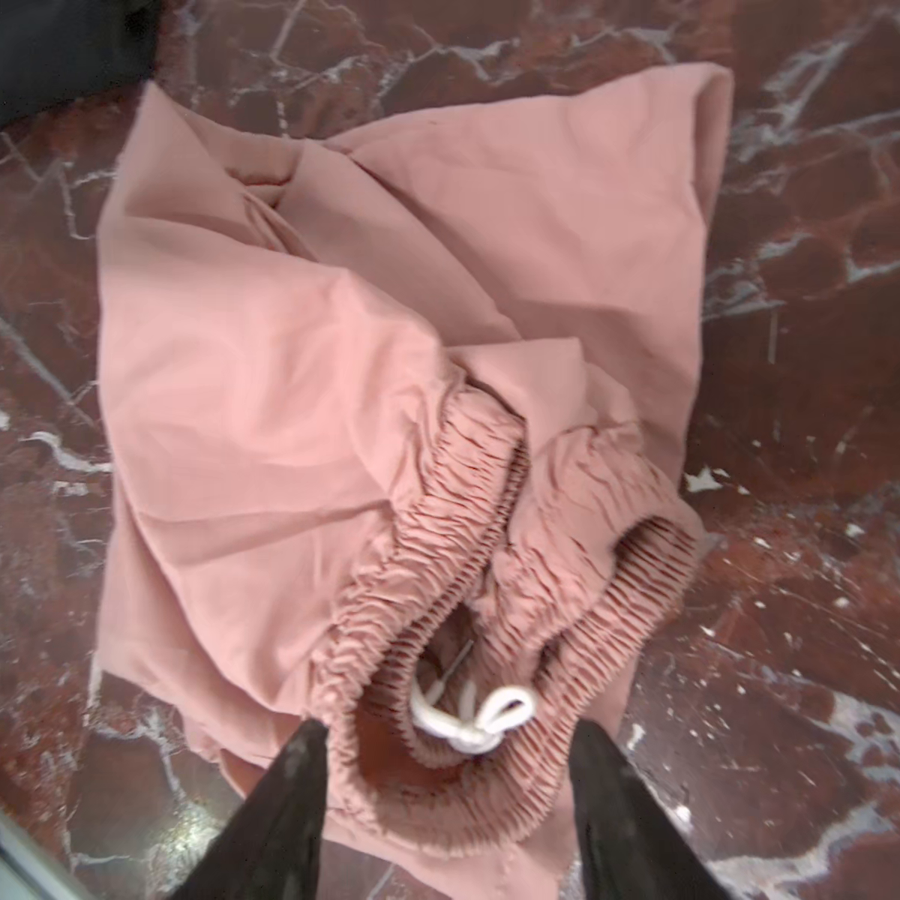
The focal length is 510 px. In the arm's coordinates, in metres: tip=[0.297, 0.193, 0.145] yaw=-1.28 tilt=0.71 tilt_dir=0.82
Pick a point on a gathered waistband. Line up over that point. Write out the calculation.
Gathered waistband: at (424, 560)
Spot straight below the gripper: (538, 641)
Offset right in the image ≈ -0.041 m
Offset up in the image ≈ 0.025 m
Image right, in the arm's axes = (cos(yaw), sin(yaw)) = (cos(-1.28), sin(-1.28)) = (0.287, -0.958)
Image up, in the arm's axes = (-sin(yaw), cos(yaw)) = (0.958, 0.287)
Move = offset right × image right + offset up × image up = -0.041 × (0.287, -0.958) + 0.025 × (0.958, 0.287) = (0.012, 0.046) m
Goal = tip + move = (0.297, 0.193) + (0.012, 0.046) = (0.309, 0.239) m
Length of the move = √(0.012² + 0.046²) = 0.048 m
Lined up to begin with (within 0.02 m)? 0.048 ≥ 0.02, so no
